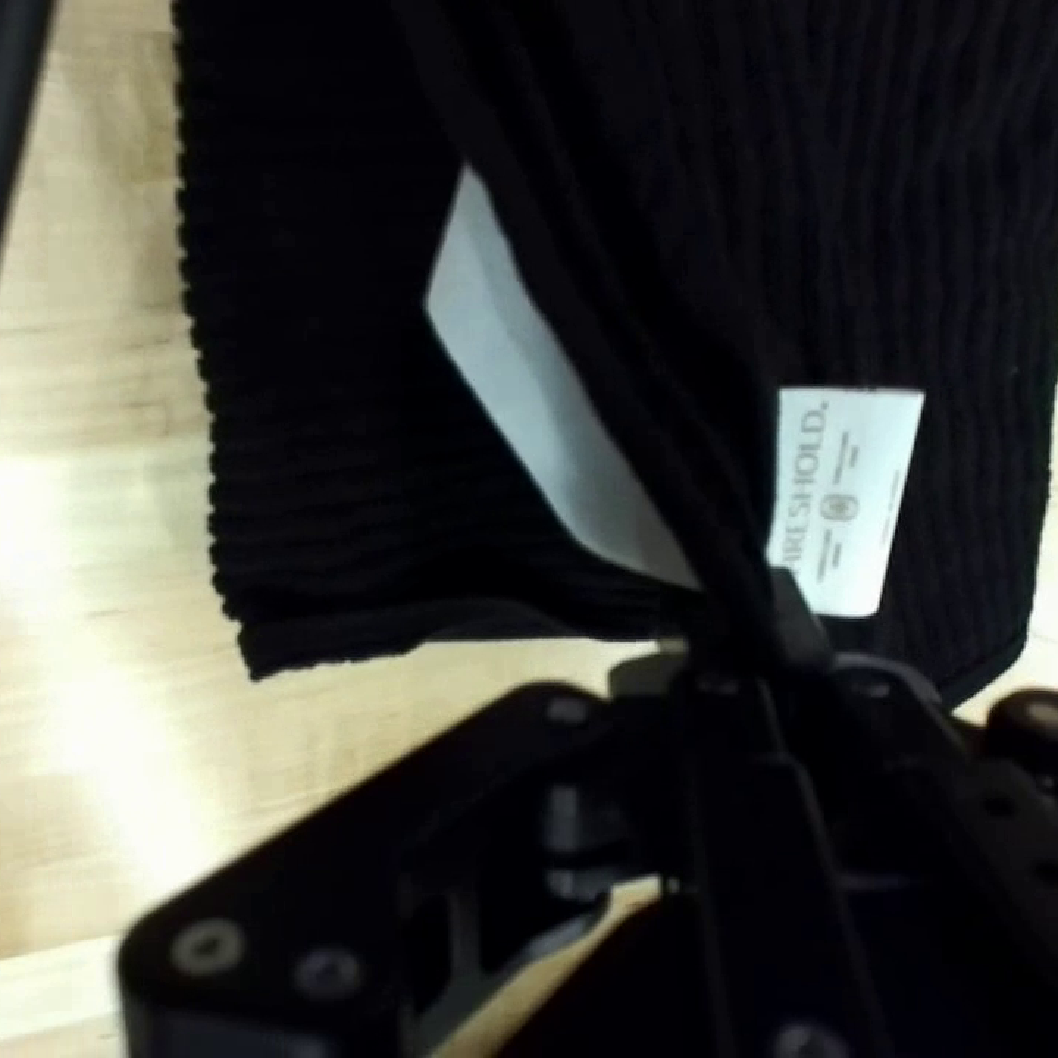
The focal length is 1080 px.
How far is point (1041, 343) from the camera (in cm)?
24.5
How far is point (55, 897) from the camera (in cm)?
26.9
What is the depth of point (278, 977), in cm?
8.3
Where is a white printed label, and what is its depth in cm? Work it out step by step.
Position in the image: (845, 428)
Edge pixels: (832, 614), (852, 390)
Span in pixels = √((852 − 832)² + (614 − 390)²) = 225 px
Real span ≈ 3.8 cm
Depth = focal length × real span / span in pixels = 1080 × 3.8 / 225 = 18.2 cm
